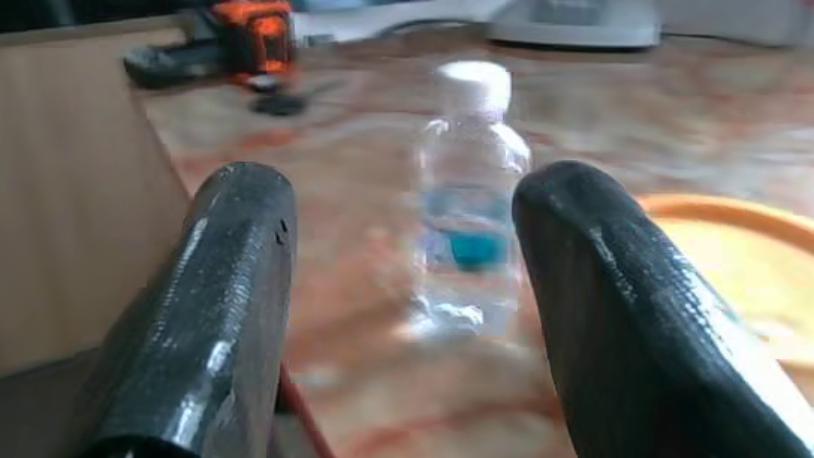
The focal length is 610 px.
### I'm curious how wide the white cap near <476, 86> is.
31 millimeters

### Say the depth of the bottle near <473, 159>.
283 millimeters

